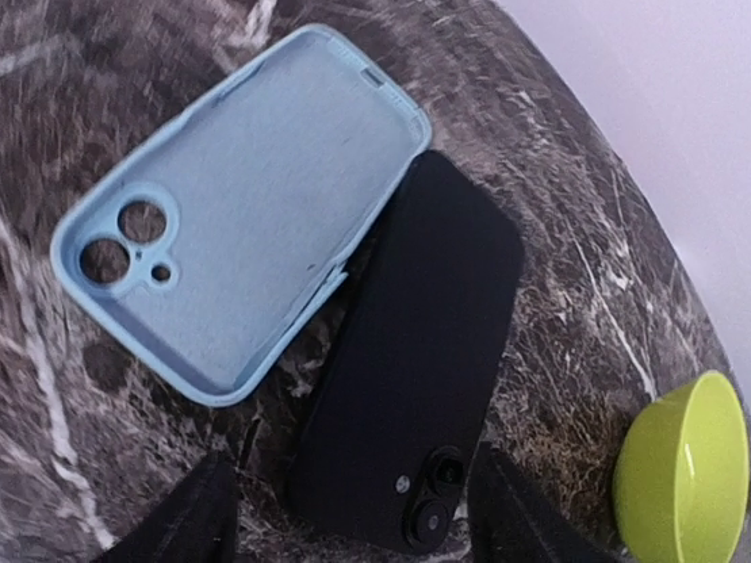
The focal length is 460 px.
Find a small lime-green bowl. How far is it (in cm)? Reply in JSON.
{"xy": [673, 512], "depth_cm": 13.7}
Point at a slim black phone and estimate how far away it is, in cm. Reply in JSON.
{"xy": [390, 431], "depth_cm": 14.3}
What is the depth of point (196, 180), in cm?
14.8
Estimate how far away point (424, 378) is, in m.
0.156
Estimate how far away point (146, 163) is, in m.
0.140
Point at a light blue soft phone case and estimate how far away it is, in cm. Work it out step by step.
Pixel: (271, 177)
Endpoints: (161, 128), (338, 282)
Size in pixels = √((338 - 161)² + (282 - 128)²) = 235 px
Real size ≈ 7.9 cm
Distance from the camera = focal length · real size / size in pixels = 460 · 7.9 / 235 = 15.5 cm
